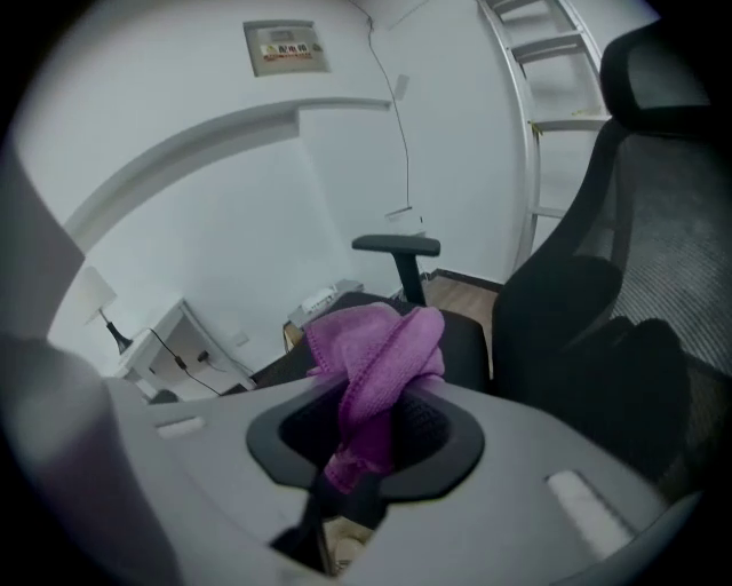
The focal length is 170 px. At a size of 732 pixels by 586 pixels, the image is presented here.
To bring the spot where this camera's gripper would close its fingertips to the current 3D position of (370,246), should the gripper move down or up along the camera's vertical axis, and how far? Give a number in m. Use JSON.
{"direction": "up", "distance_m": 0.167}

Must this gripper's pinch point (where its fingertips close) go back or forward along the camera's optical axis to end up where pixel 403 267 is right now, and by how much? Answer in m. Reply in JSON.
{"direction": "forward", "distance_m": 0.352}

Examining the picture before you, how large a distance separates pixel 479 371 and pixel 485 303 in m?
0.956

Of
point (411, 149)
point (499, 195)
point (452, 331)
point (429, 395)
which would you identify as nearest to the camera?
point (429, 395)

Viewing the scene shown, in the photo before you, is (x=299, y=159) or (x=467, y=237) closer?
(x=299, y=159)

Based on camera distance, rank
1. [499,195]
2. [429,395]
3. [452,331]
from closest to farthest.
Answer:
[429,395] → [452,331] → [499,195]

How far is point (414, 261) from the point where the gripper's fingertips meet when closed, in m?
0.375

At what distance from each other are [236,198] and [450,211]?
49.31 inches

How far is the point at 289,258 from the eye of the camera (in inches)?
36.68

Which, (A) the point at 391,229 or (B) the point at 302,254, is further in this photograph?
(A) the point at 391,229

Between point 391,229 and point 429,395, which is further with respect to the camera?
point 391,229

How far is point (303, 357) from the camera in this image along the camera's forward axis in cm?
40.4

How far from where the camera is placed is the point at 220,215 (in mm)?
656

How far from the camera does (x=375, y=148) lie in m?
0.921

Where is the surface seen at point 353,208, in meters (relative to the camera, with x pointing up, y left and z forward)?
(0.502, 0.100, 1.010)

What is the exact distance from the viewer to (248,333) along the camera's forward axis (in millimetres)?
902

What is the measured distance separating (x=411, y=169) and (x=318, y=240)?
798 millimetres

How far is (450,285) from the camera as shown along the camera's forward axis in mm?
1310

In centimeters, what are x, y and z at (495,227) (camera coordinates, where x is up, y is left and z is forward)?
(37.3, -75.0, 86.4)

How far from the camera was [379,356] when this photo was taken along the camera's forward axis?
3.58 inches

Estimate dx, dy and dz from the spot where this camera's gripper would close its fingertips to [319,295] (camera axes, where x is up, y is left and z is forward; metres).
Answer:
(0.018, 0.273, 0.829)

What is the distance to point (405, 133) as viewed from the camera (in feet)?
2.973

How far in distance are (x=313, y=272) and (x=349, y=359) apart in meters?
1.010

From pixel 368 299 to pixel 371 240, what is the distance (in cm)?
17.8

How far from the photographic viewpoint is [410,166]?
102.9cm

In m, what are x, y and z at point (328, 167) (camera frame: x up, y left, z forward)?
(0.704, 0.238, 0.860)

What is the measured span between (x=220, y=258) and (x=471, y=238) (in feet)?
4.882
